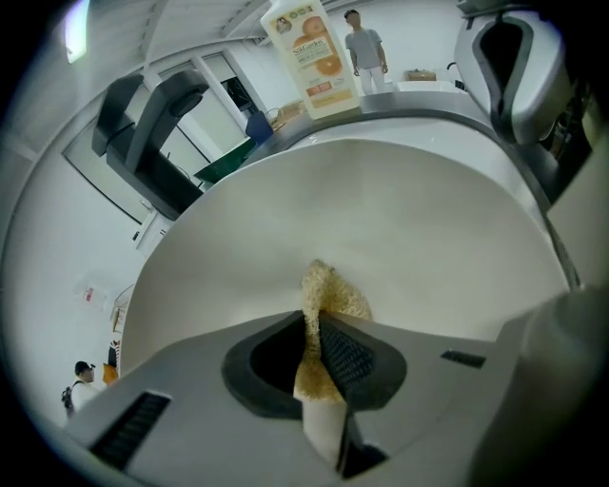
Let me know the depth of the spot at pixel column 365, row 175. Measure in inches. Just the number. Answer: 4.3
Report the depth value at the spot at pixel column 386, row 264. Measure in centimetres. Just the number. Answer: 12.4
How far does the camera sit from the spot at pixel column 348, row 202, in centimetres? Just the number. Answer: 12.9
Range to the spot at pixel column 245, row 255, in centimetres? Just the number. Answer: 15.0
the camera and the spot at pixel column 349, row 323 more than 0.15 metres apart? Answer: nope
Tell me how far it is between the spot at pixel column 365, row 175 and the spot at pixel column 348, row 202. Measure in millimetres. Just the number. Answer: 29
